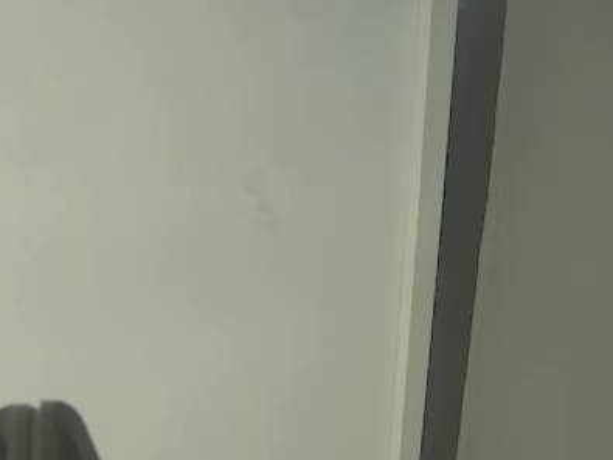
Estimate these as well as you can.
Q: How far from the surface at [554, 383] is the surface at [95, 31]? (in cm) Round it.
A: Approximately 42 centimetres
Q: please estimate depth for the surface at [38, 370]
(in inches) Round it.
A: Approximately 23 inches
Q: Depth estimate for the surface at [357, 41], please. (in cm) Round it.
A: Approximately 67 centimetres
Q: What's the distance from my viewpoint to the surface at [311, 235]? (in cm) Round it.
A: Approximately 68 centimetres
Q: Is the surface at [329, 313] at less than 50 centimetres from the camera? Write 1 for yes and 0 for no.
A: 0
